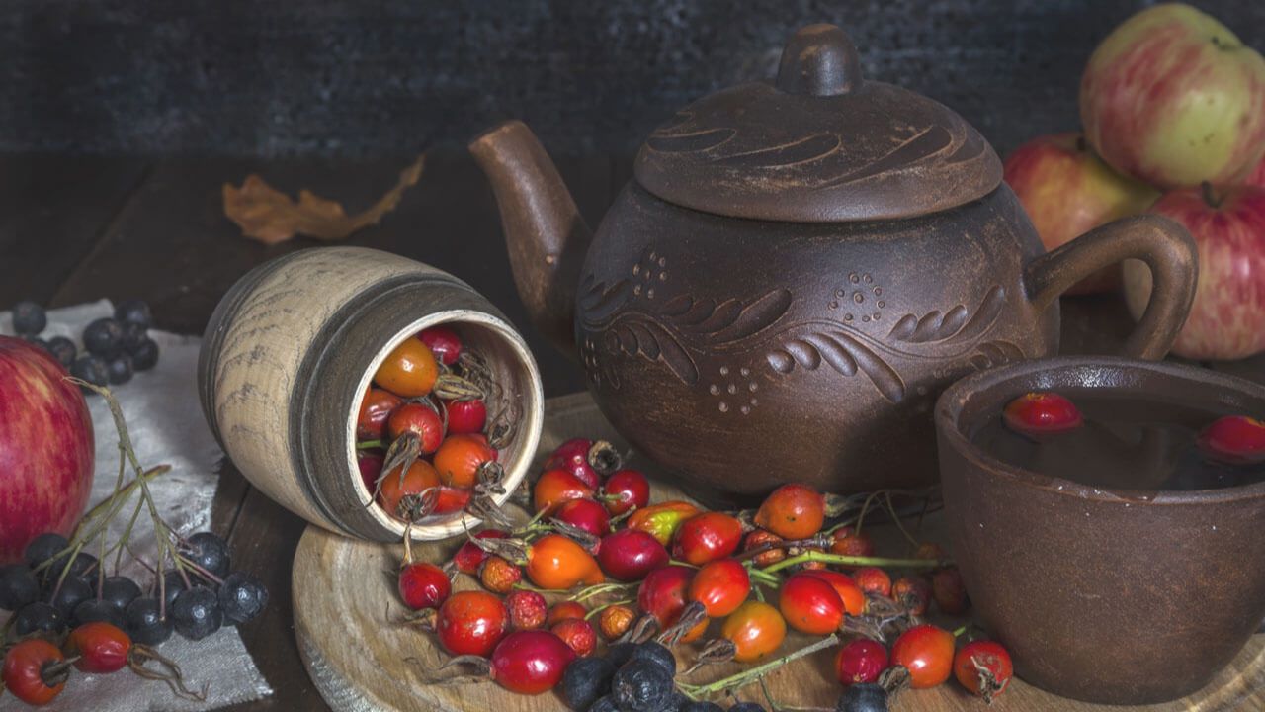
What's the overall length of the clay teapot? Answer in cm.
21.0 centimetres, roughly.

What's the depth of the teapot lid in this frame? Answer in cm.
Looks like 65.3 centimetres.

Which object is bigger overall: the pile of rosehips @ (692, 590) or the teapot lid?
I'd go with the pile of rosehips.

